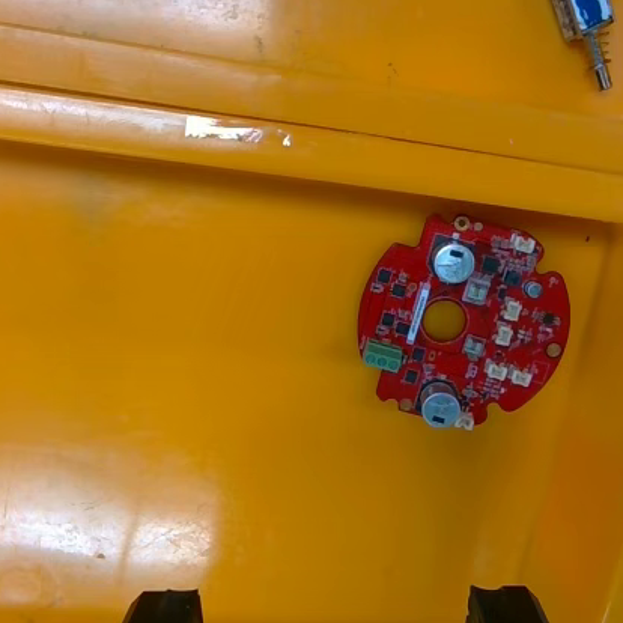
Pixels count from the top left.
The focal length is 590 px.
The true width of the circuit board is 92 mm.
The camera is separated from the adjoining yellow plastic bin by 176 mm.
